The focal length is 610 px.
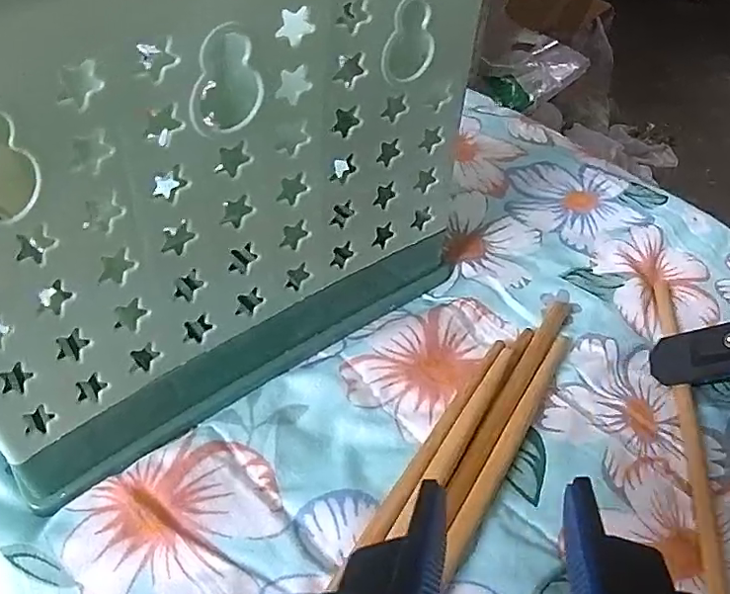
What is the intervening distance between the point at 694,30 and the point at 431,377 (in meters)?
3.598

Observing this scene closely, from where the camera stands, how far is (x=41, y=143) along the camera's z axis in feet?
0.388

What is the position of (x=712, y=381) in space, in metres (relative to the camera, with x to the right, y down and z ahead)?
(0.127, 0.030, 0.195)

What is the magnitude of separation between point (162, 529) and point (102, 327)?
57mm

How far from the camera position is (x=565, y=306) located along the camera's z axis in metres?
0.238

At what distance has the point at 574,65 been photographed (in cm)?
87.3

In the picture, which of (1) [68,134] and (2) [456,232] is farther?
(2) [456,232]

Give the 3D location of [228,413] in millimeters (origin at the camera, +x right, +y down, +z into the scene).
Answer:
(-44, 35, 187)

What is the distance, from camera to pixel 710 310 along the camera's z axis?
24.2cm

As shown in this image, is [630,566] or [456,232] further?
[456,232]

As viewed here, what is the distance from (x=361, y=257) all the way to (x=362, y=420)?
2.29 inches

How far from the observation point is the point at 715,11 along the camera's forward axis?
3447 mm

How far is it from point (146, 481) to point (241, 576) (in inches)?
1.58

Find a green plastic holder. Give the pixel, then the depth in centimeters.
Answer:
[156,196], 14.7 centimeters

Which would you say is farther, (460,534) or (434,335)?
(434,335)

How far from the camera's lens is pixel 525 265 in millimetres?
258

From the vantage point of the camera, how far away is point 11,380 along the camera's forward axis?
5.57 inches

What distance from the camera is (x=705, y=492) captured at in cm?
17.0
